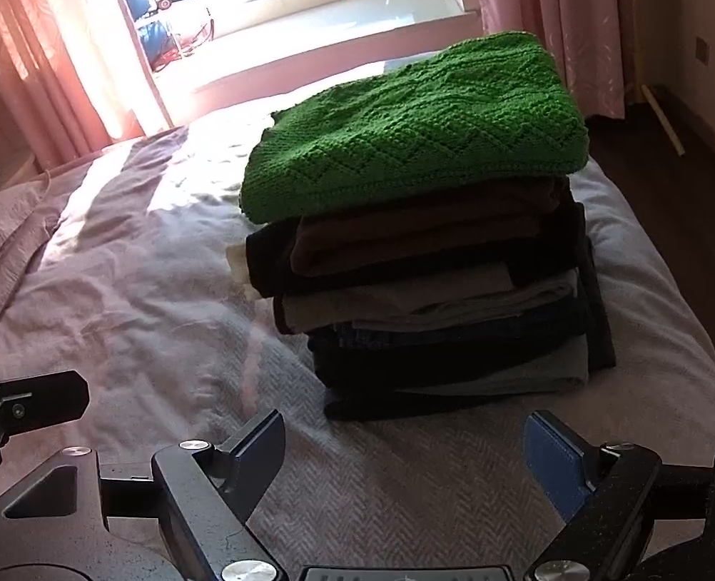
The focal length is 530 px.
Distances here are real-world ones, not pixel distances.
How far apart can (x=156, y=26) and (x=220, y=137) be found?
1340mm

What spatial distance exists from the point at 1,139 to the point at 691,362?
2.513 m

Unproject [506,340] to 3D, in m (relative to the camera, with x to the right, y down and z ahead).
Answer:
(0.142, 0.048, 0.494)

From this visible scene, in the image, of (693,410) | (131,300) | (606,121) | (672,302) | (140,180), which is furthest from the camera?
(606,121)

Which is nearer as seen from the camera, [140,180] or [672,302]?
[672,302]

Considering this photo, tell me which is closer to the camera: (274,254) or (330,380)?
(274,254)

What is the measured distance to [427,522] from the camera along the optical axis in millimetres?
479

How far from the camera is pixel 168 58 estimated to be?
2.207m

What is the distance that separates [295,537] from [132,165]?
3.716ft

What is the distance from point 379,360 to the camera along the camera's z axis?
1.779 feet

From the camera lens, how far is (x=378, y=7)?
200.2cm

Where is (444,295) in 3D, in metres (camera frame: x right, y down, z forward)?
(0.076, 0.005, 0.469)

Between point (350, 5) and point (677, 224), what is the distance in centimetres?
164.9

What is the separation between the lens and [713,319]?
1155mm

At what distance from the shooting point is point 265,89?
1.897 meters

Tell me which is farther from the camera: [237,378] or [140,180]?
[140,180]

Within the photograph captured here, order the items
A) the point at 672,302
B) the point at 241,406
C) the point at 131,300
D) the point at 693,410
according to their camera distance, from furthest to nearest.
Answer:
the point at 131,300, the point at 241,406, the point at 672,302, the point at 693,410

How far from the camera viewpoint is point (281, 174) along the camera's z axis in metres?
0.423

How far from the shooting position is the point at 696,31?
4.766 feet

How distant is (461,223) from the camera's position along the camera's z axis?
0.405 m

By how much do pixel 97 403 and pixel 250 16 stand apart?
2.211 m

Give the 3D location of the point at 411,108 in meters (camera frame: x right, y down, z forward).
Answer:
(0.043, -0.150, 0.422)

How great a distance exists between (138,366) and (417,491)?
0.490m
